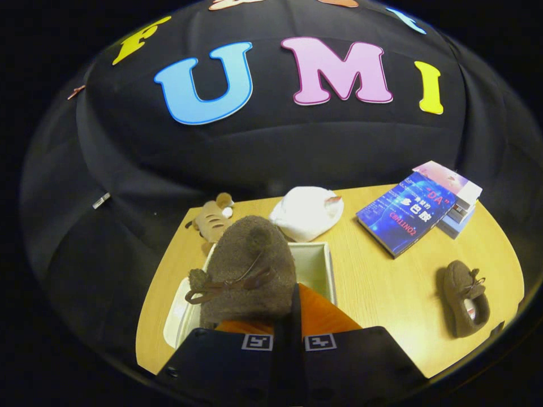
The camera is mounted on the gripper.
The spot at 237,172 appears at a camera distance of 0.66 m.
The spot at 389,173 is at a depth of 0.64 m.
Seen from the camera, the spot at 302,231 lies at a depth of 0.42 m.
